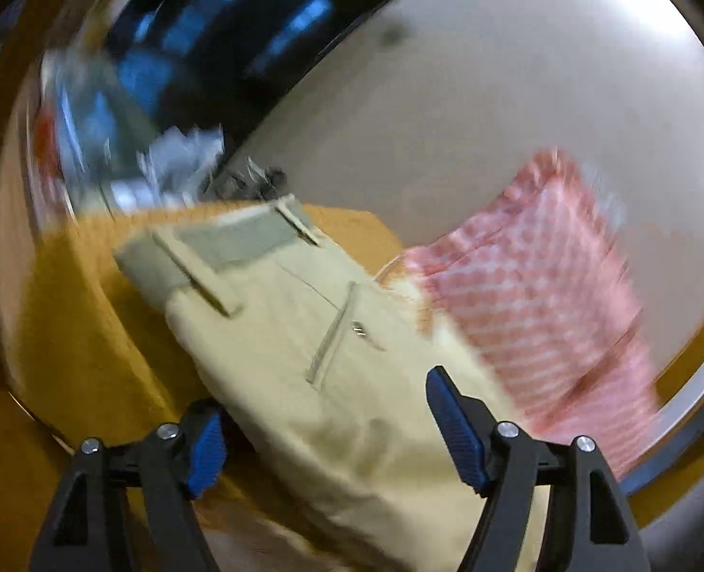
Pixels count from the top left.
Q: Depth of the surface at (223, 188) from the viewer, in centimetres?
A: Close to 61.3 centimetres.
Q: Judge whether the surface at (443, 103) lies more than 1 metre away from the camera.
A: Nope
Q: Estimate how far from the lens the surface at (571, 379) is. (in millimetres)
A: That's 490 millimetres.
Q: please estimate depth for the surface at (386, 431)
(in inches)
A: Roughly 4.8 inches.
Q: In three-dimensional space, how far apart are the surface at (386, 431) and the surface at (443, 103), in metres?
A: Roughly 0.685 metres in a straight line.
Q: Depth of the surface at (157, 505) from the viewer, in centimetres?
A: The depth is 4.0 centimetres.
